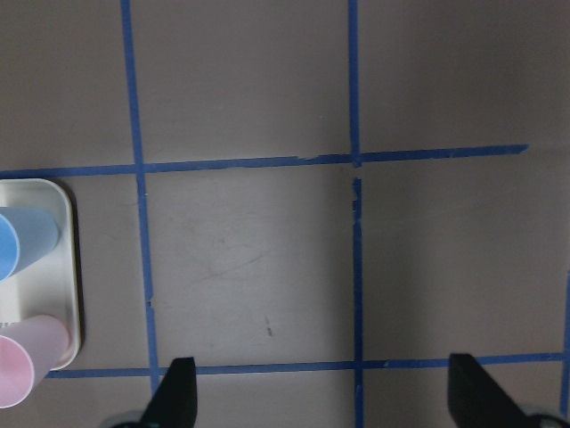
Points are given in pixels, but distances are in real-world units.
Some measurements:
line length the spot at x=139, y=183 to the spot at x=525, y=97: 17.0 in.
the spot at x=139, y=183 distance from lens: 18.0 in.
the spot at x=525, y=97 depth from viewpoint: 17.4 in.
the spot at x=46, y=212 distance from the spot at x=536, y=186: 21.5 in.
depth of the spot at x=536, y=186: 17.9 in.
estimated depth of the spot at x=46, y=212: 18.1 in.
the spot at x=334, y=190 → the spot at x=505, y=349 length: 10.8 in.
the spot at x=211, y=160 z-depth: 17.9 in.
